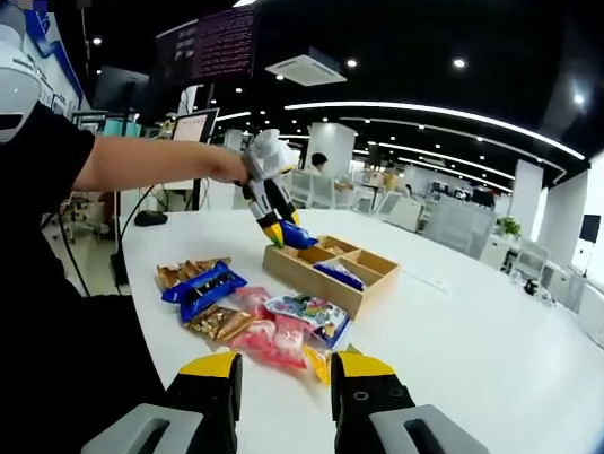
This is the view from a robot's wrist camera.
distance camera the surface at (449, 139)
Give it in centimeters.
around 467.9 centimeters
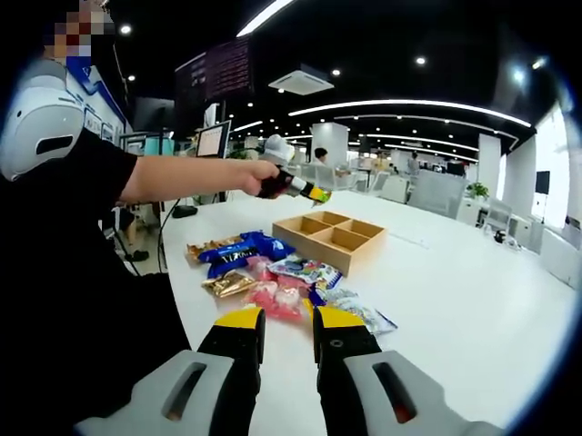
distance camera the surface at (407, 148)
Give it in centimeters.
around 488.4 centimeters
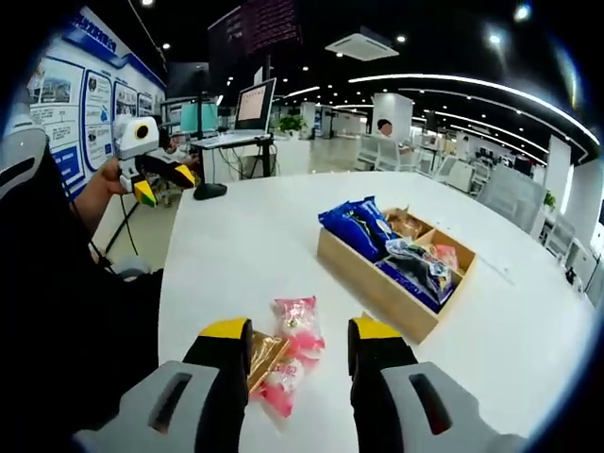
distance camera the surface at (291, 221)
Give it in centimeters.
around 40.1 centimeters
